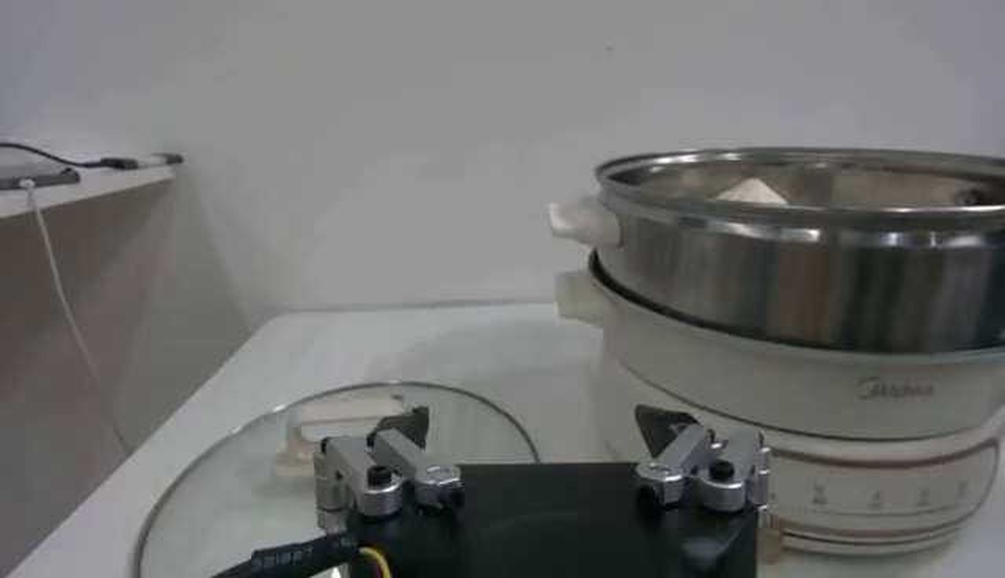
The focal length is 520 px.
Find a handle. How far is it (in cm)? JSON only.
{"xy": [584, 222], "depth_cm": 34.6}
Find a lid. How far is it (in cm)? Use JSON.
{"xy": [236, 506], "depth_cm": 37.5}
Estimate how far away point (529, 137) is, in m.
0.648
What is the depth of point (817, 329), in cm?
26.1
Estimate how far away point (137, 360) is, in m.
0.756
